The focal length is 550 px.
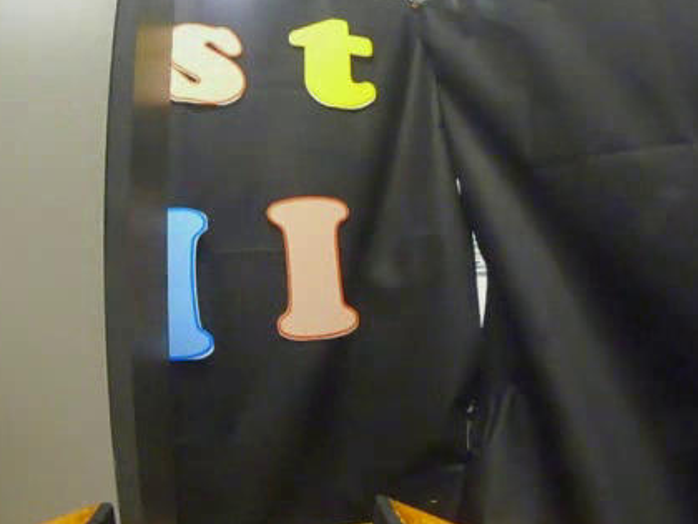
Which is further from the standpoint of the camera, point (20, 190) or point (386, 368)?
point (386, 368)

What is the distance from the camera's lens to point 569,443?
33.29 inches

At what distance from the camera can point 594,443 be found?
810 millimetres

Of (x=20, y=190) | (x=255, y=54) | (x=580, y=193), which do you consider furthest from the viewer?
(x=255, y=54)

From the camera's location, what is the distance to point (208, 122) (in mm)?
1016

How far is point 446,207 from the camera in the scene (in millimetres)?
1155

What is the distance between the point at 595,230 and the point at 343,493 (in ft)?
2.512

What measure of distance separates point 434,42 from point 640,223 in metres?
0.761

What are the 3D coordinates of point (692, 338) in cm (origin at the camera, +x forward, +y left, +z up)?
(69.2, -53.6, -12.0)

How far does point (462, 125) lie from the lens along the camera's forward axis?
1169 mm

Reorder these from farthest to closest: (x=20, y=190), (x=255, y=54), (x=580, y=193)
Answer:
(x=255, y=54), (x=580, y=193), (x=20, y=190)

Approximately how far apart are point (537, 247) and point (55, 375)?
90.3 centimetres

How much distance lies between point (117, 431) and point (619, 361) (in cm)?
79.7

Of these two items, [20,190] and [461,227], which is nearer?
[20,190]

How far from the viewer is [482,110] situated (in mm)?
1107

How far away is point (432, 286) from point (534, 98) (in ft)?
1.601

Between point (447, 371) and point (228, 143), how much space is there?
2.259 feet

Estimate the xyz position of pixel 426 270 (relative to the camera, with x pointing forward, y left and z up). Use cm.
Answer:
(112.5, -16.5, -1.9)

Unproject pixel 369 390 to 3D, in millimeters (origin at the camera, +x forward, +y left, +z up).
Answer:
(1078, -49, -298)

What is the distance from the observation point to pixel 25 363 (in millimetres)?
270

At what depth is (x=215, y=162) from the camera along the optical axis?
3.305 feet

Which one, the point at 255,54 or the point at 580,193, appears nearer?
the point at 580,193

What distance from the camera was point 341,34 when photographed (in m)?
1.182
